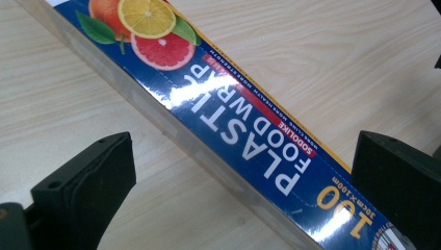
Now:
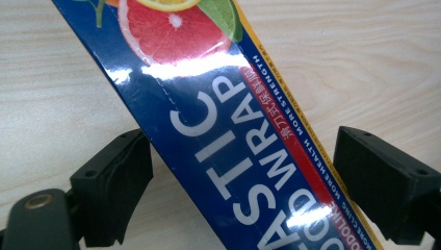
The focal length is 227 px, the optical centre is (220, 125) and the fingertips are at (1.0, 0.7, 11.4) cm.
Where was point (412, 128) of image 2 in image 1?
[351, 89]
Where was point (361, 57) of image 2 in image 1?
[296, 48]
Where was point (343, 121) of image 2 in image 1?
[295, 94]
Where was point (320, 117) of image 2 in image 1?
[277, 95]
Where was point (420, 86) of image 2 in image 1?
[348, 59]
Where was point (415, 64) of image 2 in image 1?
[339, 44]
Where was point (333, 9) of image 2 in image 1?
[265, 21]
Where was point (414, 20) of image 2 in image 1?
[328, 15]
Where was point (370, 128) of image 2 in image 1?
[318, 96]
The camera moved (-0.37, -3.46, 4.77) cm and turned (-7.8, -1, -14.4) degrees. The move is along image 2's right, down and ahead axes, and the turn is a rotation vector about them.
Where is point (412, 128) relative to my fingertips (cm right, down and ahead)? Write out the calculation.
In image 1: (351, 89)
Lens distortion: small
Without the rotation = (351, 89) rotated by (7.8, 1, 14.4) degrees = (368, 92)
Disparity in x = 368 - 412 = -44 px
Pixels from centre = 368 - 220 = 148 px
Depth = (focal length × move right - pixels from centre × move ahead) / disparity = (227 × (-0.37) - 148 × 4.77) / (-44) = (-83.99 - 705.96) / (-44) = -789.95 / (-44) = 18.0 cm
Right of the camera ≈ 15.4 cm
Down from the camera ≈ 0.3 cm
Offset = (right, down, depth) - fingertips = (15.4, 0.3, 18.0) - (1.0, 0.7, 11.4) = (14.4, -0.4, 6.6) cm
Between the fingers? no
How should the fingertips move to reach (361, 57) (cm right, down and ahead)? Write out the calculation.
In image 1: (296, 48)
Lens distortion: small
Without the rotation = (296, 48) rotated by (7.8, 1, 14.4) degrees = (326, 35)
Disparity in x = 326 - 361 = -35 px
Pixels from centre = 326 - 220 = 106 px
Depth = (focal length × move right - pixels from centre × move ahead) / disparity = (227 × (-0.37) - 106 × 4.77) / (-35) = (-83.99 - 505.62) / (-35) = -589.61 / (-35) = 16.8 cm
Right of the camera = (x - centre x) × depth / focal length = (361 - 220) × 16.8 / 227 = 10.4 cm
Down from the camera = (y - centre y) × depth / focal length = (57 - 125) × 16.8 / 227 = -5.0 cm
Offset = (right, down, depth) - fingertips = (10.4, -5.0, 16.8) - (1.0, 0.7, 11.4) = (9.4, -5.7, 5.4) cm
Between the fingers? no
